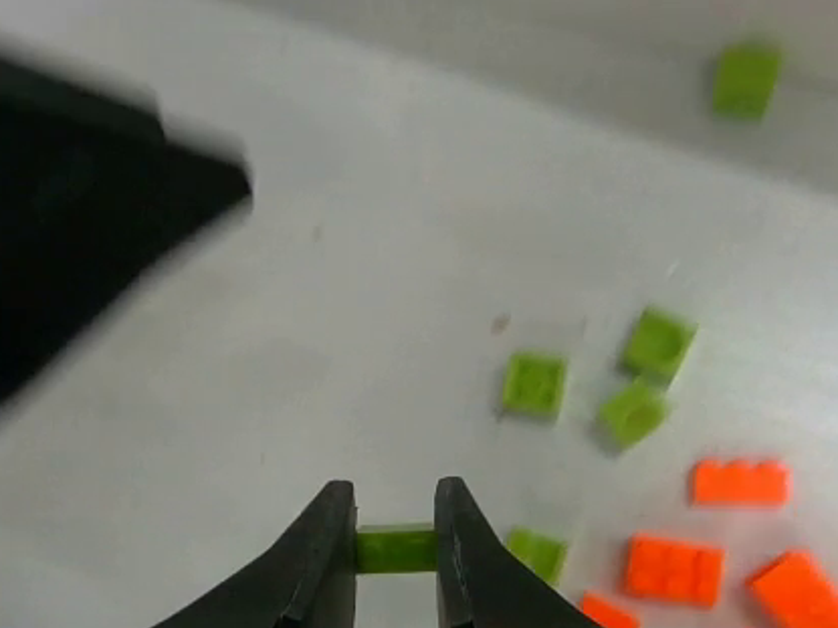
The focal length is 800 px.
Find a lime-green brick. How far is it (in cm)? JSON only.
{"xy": [661, 338], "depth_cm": 22.3}
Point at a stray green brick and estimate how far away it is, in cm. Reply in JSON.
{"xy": [748, 73], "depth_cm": 22.2}
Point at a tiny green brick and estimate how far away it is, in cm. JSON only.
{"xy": [536, 376], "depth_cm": 22.8}
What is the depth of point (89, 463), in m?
0.274
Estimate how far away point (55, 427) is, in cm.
27.9
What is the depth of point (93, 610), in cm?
26.4
